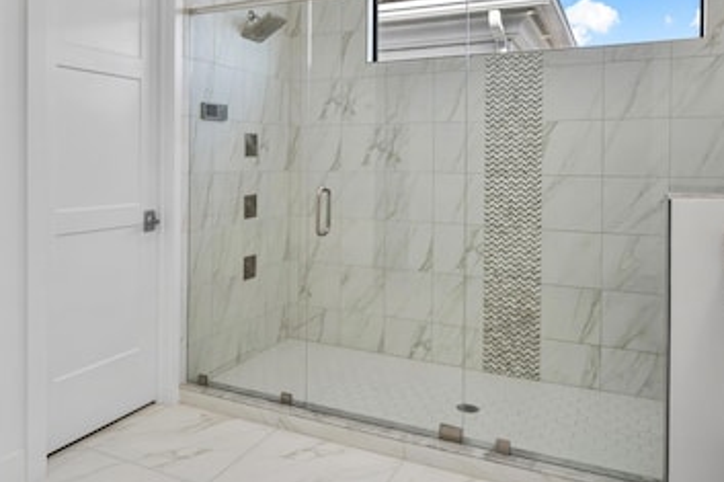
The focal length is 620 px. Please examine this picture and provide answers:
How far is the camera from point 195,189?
9.62 feet

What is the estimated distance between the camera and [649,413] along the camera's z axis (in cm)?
273

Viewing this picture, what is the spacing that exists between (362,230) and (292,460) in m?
1.08

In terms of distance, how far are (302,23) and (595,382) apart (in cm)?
214

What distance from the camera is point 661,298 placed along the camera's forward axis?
2.66 meters

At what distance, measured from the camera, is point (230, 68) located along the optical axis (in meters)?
2.91

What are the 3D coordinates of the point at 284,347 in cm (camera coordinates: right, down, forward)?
(-41, 53, 320)

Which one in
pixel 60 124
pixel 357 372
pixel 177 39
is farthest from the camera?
pixel 357 372

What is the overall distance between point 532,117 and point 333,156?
0.93 meters

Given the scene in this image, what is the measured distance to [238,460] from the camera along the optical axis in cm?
248

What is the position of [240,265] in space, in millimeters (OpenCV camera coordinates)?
(-620, 118, 3108)

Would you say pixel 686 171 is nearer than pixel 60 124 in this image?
No

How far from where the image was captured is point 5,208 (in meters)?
1.94

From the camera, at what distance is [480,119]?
2868 mm

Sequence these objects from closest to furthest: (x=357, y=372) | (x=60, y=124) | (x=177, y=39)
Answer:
(x=60, y=124) < (x=177, y=39) < (x=357, y=372)

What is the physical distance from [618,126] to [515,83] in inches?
18.6

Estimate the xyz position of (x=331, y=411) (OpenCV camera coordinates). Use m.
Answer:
(-0.15, 0.73, 2.83)

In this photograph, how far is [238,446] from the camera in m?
2.59

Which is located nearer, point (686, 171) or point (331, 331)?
point (686, 171)

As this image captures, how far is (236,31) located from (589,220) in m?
1.83

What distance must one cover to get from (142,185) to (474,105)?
1.56 metres

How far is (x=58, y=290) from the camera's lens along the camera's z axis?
2318mm
